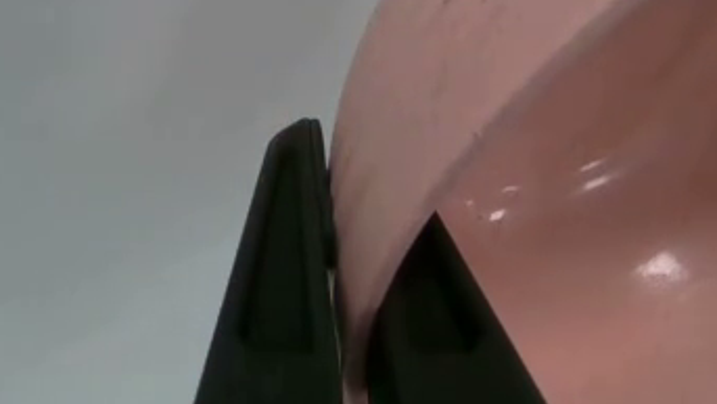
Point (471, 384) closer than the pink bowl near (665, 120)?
Yes.
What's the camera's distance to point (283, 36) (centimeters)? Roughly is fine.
18 cm.
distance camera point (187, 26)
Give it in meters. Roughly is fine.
0.16 m.
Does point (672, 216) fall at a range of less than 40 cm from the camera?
Yes.
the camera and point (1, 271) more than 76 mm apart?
Yes.
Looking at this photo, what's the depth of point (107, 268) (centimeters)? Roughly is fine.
20 cm.
